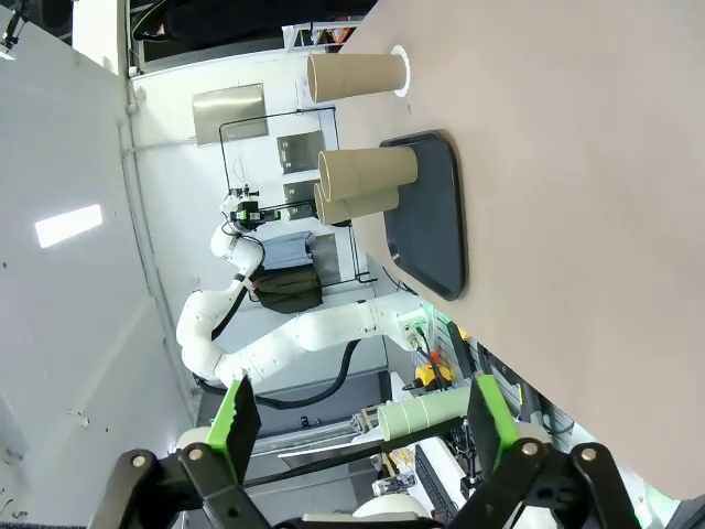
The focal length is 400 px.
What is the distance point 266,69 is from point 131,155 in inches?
65.05

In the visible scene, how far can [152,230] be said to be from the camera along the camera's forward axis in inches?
153.63

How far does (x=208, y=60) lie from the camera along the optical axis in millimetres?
3529

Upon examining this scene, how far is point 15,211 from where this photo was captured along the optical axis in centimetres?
164.4

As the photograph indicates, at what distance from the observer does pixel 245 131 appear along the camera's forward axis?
3.881m

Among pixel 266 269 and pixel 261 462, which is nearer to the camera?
pixel 261 462

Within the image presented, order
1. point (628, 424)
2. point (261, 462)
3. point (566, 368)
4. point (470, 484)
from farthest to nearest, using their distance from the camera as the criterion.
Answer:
1. point (261, 462)
2. point (470, 484)
3. point (566, 368)
4. point (628, 424)

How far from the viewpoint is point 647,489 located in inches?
14.88

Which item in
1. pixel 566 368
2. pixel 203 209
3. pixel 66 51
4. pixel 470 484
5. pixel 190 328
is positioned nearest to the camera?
pixel 566 368

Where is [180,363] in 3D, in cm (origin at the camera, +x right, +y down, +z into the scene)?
(-214.7, 106.5, 442.9)

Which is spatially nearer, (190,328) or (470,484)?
(470,484)

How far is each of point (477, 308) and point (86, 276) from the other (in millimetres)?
2986

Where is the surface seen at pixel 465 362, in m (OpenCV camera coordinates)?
(0.262, 0.212, 0.934)

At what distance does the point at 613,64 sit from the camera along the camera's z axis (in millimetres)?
232

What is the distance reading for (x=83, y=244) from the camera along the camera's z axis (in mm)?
2515

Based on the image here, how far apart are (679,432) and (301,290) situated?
4.106 meters

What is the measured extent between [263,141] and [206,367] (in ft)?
11.127

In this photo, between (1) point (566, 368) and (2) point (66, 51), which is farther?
(2) point (66, 51)

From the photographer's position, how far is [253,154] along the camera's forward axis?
3.986m

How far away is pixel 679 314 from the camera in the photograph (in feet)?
0.740

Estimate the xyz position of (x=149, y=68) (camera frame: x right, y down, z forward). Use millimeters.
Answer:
(-2147, -2121, 3340)

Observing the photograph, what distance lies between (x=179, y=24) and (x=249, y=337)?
137.63 inches

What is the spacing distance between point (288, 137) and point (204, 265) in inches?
65.26
